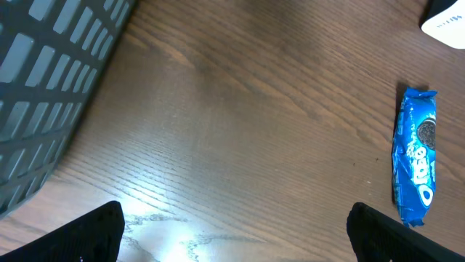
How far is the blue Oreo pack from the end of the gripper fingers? Approximately 0.347 metres.
